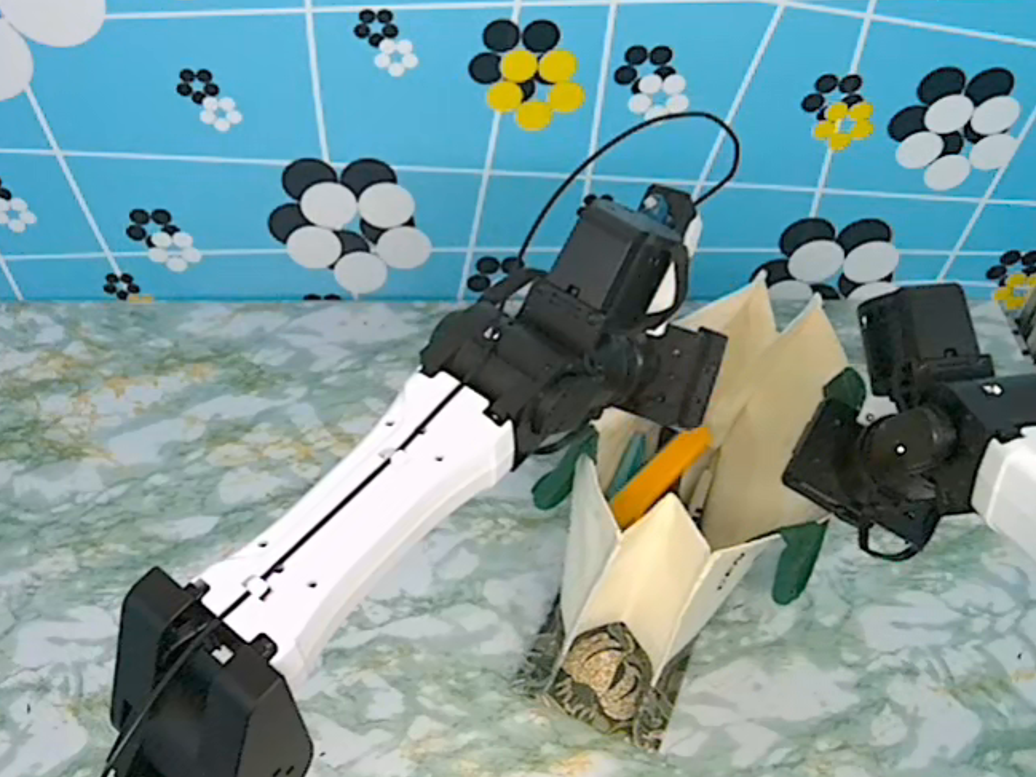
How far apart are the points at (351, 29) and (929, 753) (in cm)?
76.6
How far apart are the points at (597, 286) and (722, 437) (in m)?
0.470
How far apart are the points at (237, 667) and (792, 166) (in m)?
0.824
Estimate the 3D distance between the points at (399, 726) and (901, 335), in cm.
48.4
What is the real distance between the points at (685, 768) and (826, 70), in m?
0.616
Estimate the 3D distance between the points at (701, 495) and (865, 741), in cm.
24.5
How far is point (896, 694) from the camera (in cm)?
96.4
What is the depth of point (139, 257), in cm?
121.2
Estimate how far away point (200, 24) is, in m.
1.007
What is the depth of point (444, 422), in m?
0.611
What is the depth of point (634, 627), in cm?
90.6
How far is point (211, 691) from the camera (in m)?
0.538
